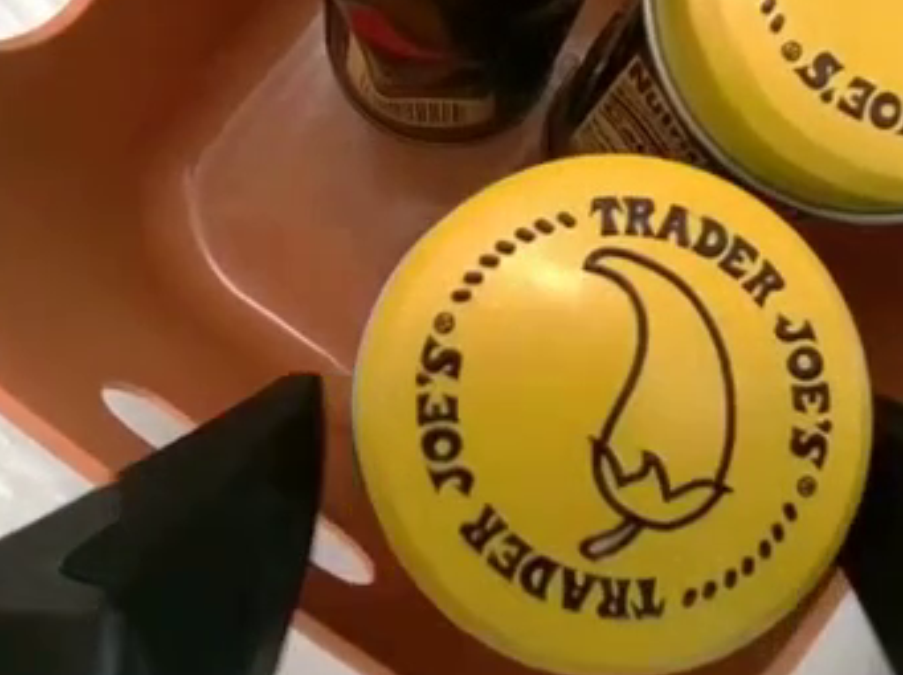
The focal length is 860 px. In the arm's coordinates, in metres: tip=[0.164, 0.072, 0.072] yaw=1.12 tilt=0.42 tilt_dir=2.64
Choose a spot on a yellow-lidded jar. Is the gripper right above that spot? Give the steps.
Yellow-lidded jar: at (613, 350)
Spot straight below the gripper: (573, 409)
Error right in the image ≈ 0.001 m
Error up in the image ≈ 0.008 m
Image right, in the arm's axes = (cos(yaw), sin(yaw)) = (cos(1.12), sin(1.12)) = (0.436, 0.900)
Image up, in the arm's axes = (-sin(yaw), cos(yaw)) = (-0.900, 0.436)
Move = error right × image right + error up × image up = 0.001 × (0.436, 0.900) + 0.008 × (-0.900, 0.436) = (-0.007, 0.004) m
Goal = tip + move = (0.164, 0.072) + (-0.007, 0.004) = (0.157, 0.076) m
Length of the move = √((-0.007)² + 0.004²) = 0.008 m
Lined up (within 0.02 m)? 0.008 < 0.02, so yes
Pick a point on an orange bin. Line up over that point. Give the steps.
Orange bin: at (33, 210)
Spot straight below the gripper: (573, 409)
Error right in the image ≈ -0.085 m
Error up in the image ≈ 0.029 m
Image right, in the arm's axes = (cos(yaw), sin(yaw)) = (cos(1.12), sin(1.12)) = (0.436, 0.900)
Image up, in the arm's axes = (-sin(yaw), cos(yaw)) = (-0.900, 0.436)
Move = error right × image right + error up × image up = -0.085 × (0.436, 0.900) + 0.029 × (-0.900, 0.436) = (-0.063, -0.064) m
Goal = tip + move = (0.164, 0.072) + (-0.063, -0.064) = (0.101, 0.008) m
Length of the move = √((-0.063)² + (-0.064)²) = 0.090 m
Lined up already (within 0.02 m)? 0.090 ≥ 0.02, so no
